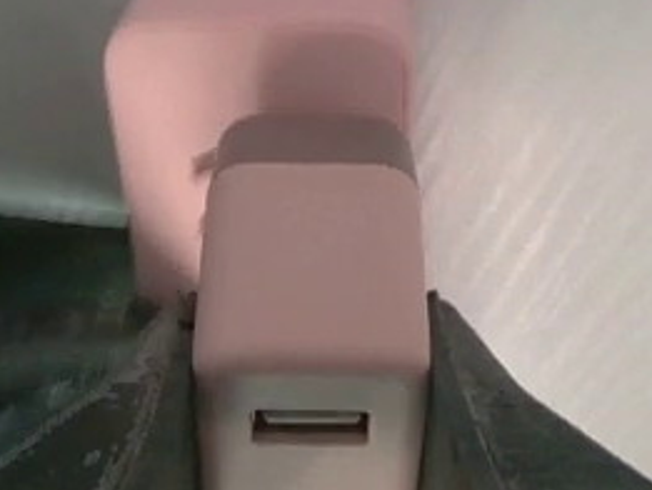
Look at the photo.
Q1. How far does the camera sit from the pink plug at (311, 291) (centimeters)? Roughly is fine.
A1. approximately 12 cm

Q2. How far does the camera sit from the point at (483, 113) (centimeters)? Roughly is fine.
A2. approximately 18 cm

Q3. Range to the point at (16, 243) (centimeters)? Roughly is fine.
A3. approximately 18 cm

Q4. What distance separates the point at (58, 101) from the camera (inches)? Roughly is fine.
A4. approximately 7 in

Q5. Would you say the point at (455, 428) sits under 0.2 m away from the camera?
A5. yes

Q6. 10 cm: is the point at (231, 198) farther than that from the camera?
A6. yes

